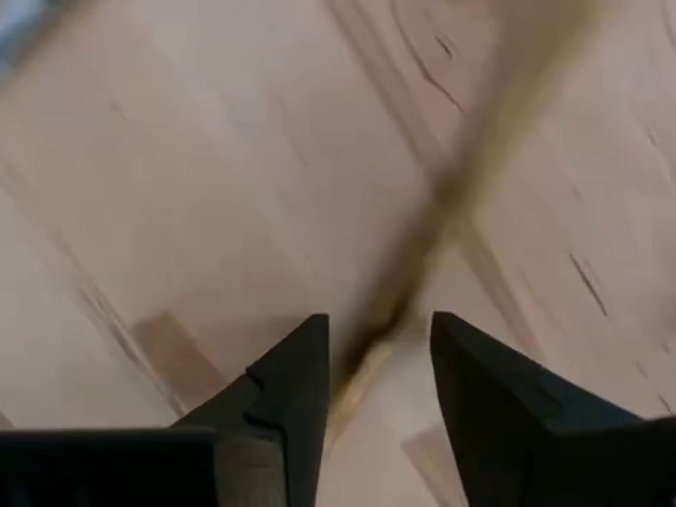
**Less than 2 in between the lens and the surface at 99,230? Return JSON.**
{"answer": false}

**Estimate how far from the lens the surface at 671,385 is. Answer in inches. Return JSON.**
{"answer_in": 4.5}

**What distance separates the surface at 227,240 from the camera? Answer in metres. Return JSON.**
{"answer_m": 0.106}

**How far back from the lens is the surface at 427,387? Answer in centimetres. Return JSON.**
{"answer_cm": 11.5}

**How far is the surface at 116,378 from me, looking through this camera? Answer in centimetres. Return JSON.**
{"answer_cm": 11.5}

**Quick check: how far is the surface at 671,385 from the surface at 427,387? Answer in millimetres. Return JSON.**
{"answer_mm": 62}

